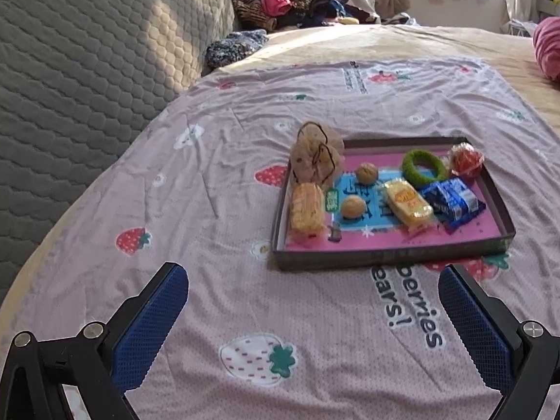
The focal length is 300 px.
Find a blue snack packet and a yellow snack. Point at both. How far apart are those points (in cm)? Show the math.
Blue snack packet: at (451, 197), depth ≈ 37.0 cm
Yellow snack: at (308, 212), depth ≈ 37.6 cm
Gap across the image ≈ 19.0 cm
Depth gap = 37.6 - 37.0 = 0.6 cm
Straight-line distance = √(gap across the image² + depth gap²) = √(19.0² + 0.6²) = 19.0 cm
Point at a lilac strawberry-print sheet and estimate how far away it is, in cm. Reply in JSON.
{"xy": [275, 375], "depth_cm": 24.2}
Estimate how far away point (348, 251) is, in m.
0.327
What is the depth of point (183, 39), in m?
0.999
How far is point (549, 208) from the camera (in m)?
0.347
